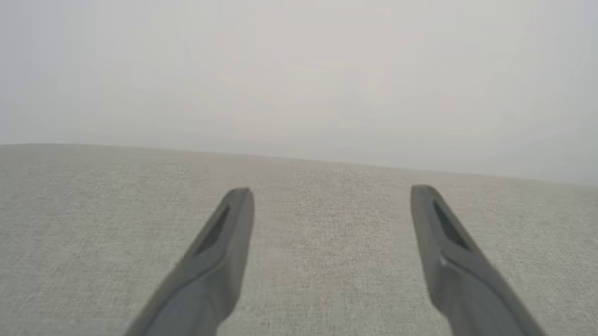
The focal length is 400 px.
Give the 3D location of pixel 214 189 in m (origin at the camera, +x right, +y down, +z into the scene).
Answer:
(-0.068, 0.017, 0.335)

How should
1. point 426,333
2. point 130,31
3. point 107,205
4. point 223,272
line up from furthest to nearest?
point 130,31, point 107,205, point 426,333, point 223,272

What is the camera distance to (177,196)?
0.33 metres

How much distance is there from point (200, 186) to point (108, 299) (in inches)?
4.56

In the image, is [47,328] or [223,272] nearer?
[223,272]

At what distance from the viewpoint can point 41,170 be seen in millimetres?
358

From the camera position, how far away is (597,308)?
0.24 meters

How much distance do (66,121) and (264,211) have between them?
1.300 feet

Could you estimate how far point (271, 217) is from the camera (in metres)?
0.30

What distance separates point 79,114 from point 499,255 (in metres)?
0.54

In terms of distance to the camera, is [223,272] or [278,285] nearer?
[223,272]

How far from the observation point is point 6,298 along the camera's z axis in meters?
0.25

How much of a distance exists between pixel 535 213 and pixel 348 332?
196mm

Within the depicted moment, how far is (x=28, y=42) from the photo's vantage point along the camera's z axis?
504mm

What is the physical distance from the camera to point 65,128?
1.864 ft

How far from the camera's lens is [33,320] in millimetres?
234

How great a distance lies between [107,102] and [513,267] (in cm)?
52.0

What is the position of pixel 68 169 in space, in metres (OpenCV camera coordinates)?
(-0.200, 0.000, 0.362)

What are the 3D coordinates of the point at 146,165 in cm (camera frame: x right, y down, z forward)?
(-13.4, -0.3, 36.5)

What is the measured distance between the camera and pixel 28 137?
573mm

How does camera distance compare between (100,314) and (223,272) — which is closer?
(223,272)

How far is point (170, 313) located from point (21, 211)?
0.30 meters

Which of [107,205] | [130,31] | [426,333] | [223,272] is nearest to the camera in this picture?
[223,272]
